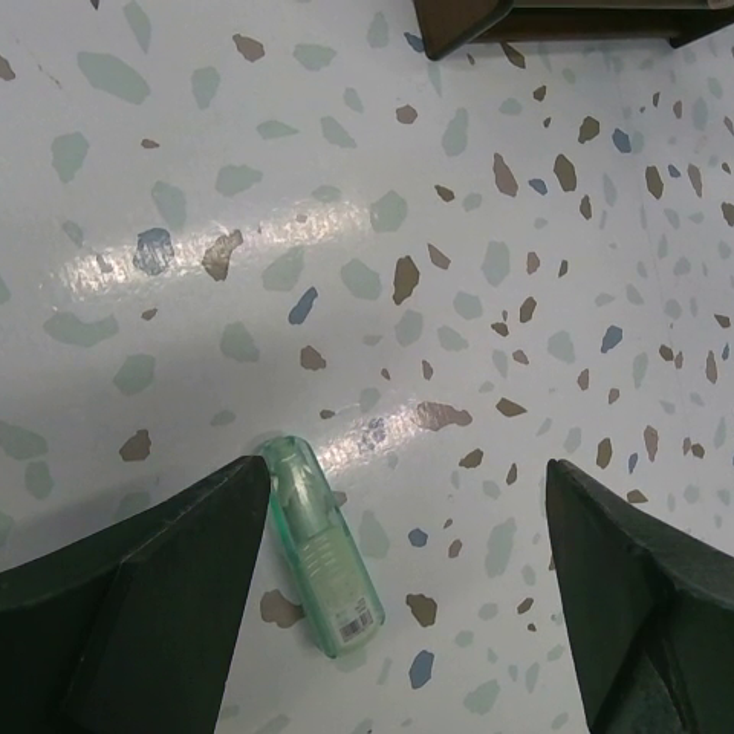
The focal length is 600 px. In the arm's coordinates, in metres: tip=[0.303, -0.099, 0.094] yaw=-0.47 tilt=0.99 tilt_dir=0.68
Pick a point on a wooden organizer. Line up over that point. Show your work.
Wooden organizer: pixel (453, 23)
Spot straight below the gripper: (299, 444)
Offset right in the image ≈ 0.055 m
Offset up in the image ≈ 0.165 m
Image right, in the arm's axes = (cos(yaw), sin(yaw)) = (cos(-0.47), sin(-0.47)) = (0.892, -0.453)
Image up, in the arm's axes = (-sin(yaw), cos(yaw)) = (0.453, 0.892)
Move = offset right × image right + offset up × image up = 0.055 × (0.892, -0.453) + 0.165 × (0.453, 0.892) = (0.124, 0.122) m
Target = tip + move = (0.303, -0.099) + (0.124, 0.122) = (0.427, 0.023) m
Length of the move = √(0.124² + 0.122²) = 0.174 m
Lined up already (within 0.02 m)? 0.174 ≥ 0.02, so no
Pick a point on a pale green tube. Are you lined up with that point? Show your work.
Pale green tube: pixel (344, 612)
Spot straight below the gripper: (299, 444)
Offset right in the image ≈ 0.017 m
Offset up in the image ≈ -0.063 m
Image right, in the arm's axes = (cos(yaw), sin(yaw)) = (cos(-0.47), sin(-0.47)) = (0.892, -0.453)
Image up, in the arm's axes = (-sin(yaw), cos(yaw)) = (0.453, 0.892)
Move = offset right × image right + offset up × image up = 0.017 × (0.892, -0.453) + (-0.063) × (0.453, 0.892) = (-0.013, -0.064) m
Target = tip + move = (0.303, -0.099) + (-0.013, -0.064) = (0.290, -0.163) m
Length of the move = √((-0.013)² + (-0.064)²) = 0.065 m
Lined up (within 0.02 m)? 0.065 ≥ 0.02, so no
